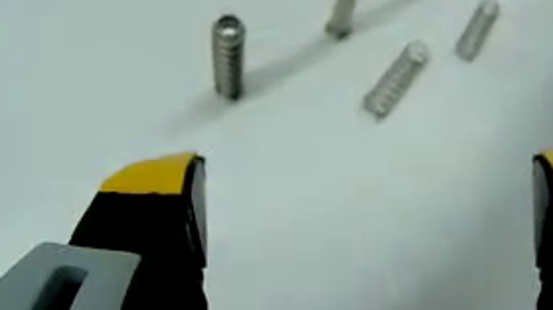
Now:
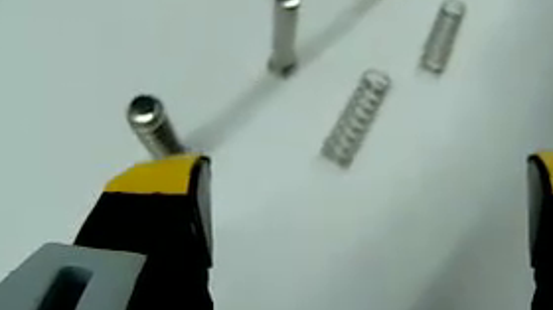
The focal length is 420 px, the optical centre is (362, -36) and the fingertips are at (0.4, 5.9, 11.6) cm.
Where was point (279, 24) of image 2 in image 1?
out of view
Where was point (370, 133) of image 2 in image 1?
[406, 96]
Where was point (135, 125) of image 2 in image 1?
[217, 38]
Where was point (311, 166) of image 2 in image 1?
[351, 116]
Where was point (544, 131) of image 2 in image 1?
out of view
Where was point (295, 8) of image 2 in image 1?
out of view
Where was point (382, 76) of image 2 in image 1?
[423, 49]
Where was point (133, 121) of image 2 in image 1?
[217, 34]
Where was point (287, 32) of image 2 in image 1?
out of view
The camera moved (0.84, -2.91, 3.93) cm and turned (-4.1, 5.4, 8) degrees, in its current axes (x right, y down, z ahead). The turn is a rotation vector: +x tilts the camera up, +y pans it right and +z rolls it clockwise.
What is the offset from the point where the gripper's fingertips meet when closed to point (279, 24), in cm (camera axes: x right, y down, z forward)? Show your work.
Match in image 1: out of view, so can't triangulate
Estimated depth ≈ 18.7 cm
Right of the camera = (x − centre x) × depth ÷ focal length = (279 − 362) × 18.7 ÷ 420 = -3.7 cm
Down from the camera = (y − centre y) × depth ÷ focal length = (24 − (-36)) × 18.7 ÷ 420 = 2.7 cm
From the fingertips = (right, down, depth) − fingertips = (-3.7, 2.7, 18.7) − (0.4, 5.9, 11.6) = (-4.1, -3.2, 7.1) cm
If I closed now, would that point be between the fingertips? no
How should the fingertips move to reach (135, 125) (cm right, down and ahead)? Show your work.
Match in image 1: (217, 38)
Lens distortion: too large to triangulate
Estimated depth ≈ 12.8 cm
Right of the camera ≈ -8.2 cm
Down from the camera ≈ 5.8 cm
From the fingertips = (right, down, depth) − fingertips = (-8.2, 5.8, 12.8) − (0.4, 5.9, 11.6) = (-8.6, -0.1, 1.2) cm
If I closed now, would that point be between the fingertips? no
